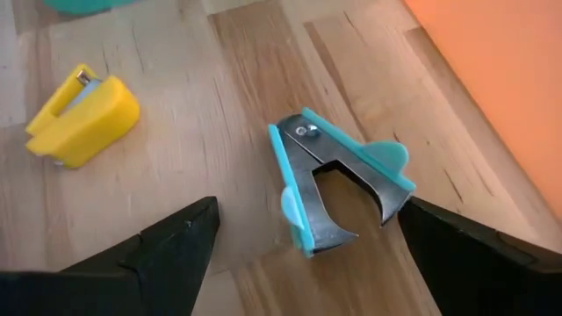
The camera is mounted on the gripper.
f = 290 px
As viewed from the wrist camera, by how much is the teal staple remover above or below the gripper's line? Estimate: 18 mm up.
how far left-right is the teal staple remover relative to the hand Just about 4 mm to the left.
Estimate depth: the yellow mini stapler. Close to 100 mm.
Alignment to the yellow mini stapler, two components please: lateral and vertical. 82 mm to the left and 35 mm up to line up with the yellow mini stapler.
